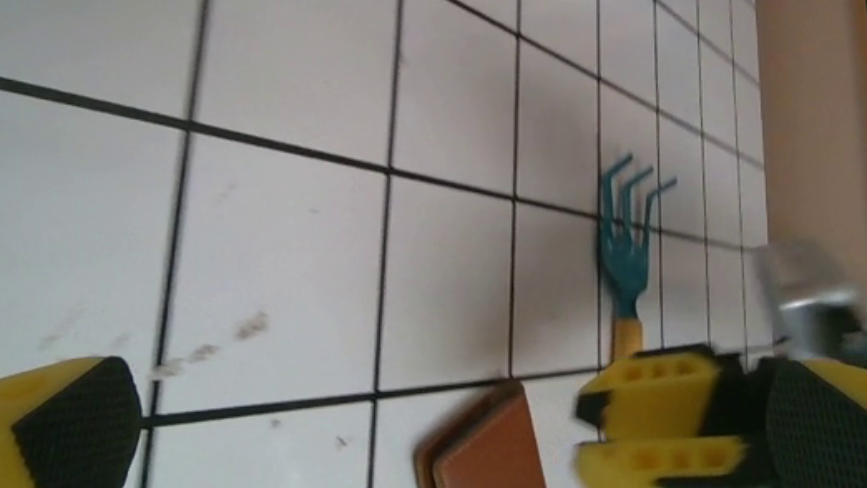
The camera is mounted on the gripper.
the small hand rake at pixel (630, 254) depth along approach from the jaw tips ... 314mm
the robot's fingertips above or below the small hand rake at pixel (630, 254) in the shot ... below
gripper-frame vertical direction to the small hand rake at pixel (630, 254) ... down
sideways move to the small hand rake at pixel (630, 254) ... 129mm right
